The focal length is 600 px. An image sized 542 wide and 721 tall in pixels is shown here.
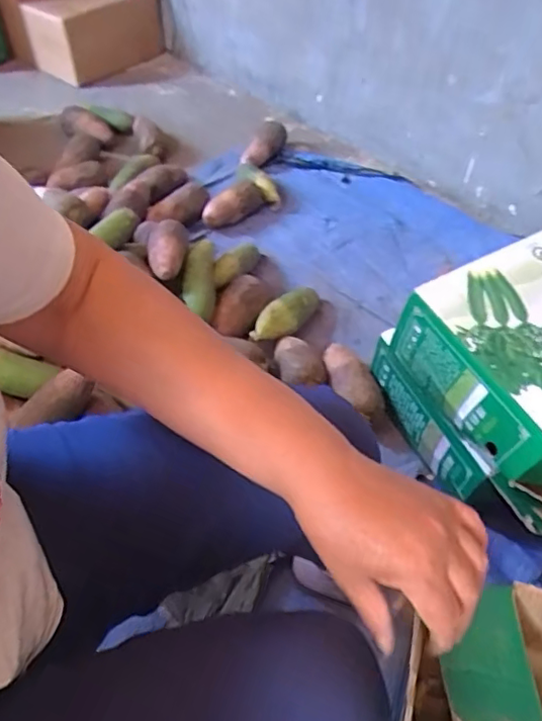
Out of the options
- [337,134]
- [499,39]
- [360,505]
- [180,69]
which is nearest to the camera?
[360,505]

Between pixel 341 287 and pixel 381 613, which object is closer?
pixel 381 613

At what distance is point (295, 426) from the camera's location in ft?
1.222

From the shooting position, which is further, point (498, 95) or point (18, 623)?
point (498, 95)

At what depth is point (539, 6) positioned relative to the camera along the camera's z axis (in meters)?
1.080

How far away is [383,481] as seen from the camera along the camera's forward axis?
35.9 centimetres

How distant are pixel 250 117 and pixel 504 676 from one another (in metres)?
1.425

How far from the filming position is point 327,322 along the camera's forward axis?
1151 millimetres

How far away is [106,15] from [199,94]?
357mm

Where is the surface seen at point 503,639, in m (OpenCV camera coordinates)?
(0.164, 0.198, 0.426)

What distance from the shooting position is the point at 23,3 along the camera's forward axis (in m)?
1.536

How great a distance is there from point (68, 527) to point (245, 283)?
69.2cm

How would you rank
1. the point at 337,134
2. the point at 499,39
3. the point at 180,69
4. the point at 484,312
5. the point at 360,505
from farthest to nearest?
the point at 180,69, the point at 337,134, the point at 499,39, the point at 484,312, the point at 360,505

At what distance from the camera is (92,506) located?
0.427m

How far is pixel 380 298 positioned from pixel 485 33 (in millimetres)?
565

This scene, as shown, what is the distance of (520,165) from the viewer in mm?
1247

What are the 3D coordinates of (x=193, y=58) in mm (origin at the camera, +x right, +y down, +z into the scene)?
(-218, -852, 1692)

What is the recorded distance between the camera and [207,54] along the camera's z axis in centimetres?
167.2

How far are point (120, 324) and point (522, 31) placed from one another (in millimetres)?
1122

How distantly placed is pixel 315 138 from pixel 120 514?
1377 millimetres

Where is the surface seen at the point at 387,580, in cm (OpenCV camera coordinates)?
(6.6, 12.4, 33.8)

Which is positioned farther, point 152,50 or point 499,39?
point 152,50

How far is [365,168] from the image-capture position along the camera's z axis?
145.4 centimetres
